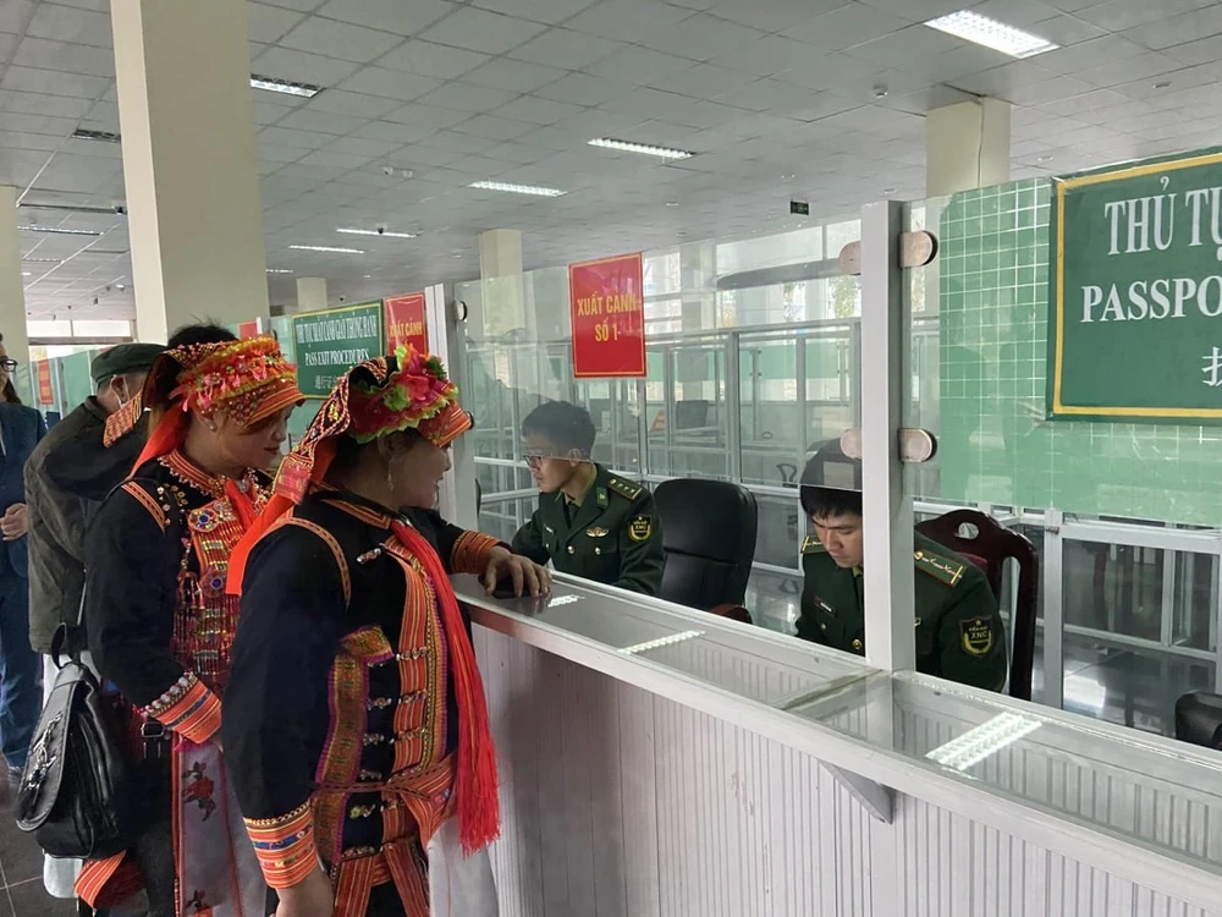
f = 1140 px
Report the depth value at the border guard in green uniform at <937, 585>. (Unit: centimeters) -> It's 216.9 cm away.
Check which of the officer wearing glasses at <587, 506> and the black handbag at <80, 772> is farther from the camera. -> The officer wearing glasses is farther.
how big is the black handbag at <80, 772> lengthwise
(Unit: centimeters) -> Roughly 43.9 cm.
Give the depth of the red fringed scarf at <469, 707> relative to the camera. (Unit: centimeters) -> 190.0 cm.
